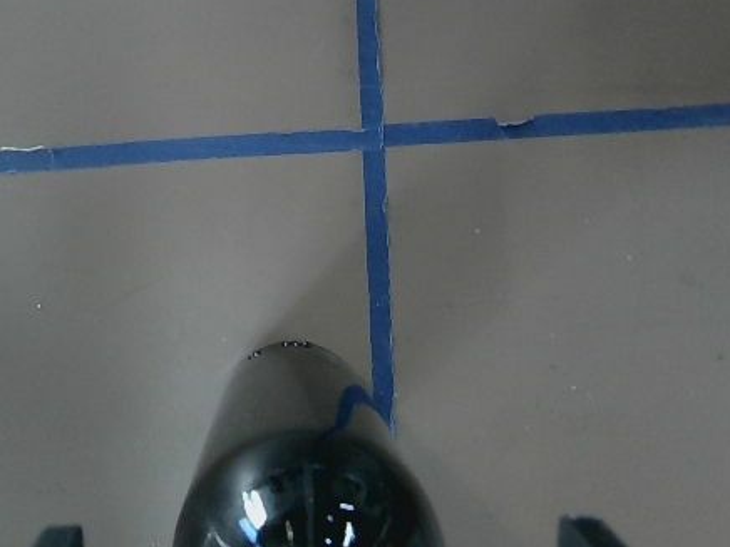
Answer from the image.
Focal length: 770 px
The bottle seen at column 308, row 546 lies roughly 2.4 centimetres from the fingertips.
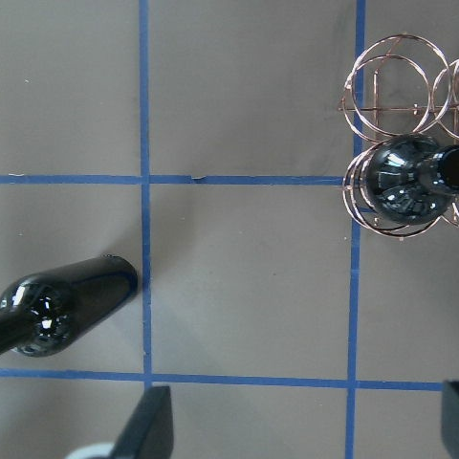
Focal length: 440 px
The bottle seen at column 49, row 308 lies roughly 28.0 centimetres from the fingertips.
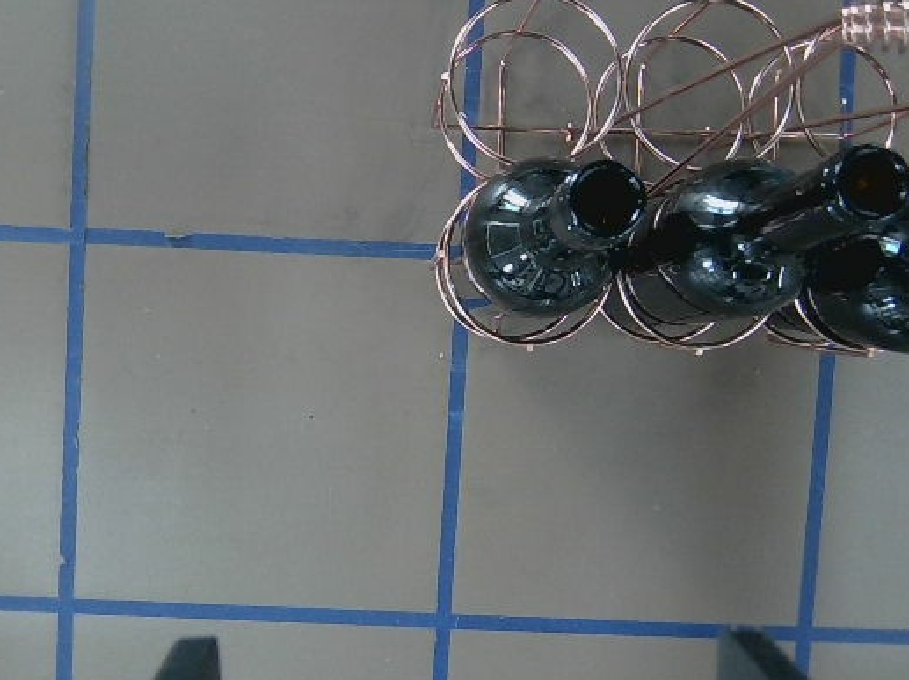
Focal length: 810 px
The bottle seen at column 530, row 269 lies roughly 20.7 centimetres from the fingertips.
